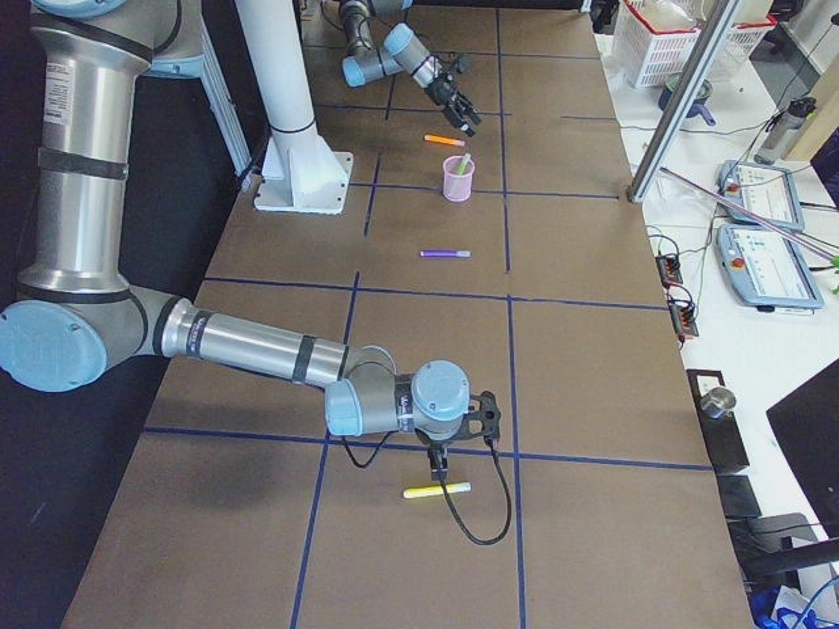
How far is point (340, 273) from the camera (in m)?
1.28
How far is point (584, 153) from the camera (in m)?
1.57
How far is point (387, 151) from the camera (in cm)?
156.9
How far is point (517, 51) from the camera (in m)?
1.95
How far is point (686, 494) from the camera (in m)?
0.96
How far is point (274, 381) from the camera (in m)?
1.10
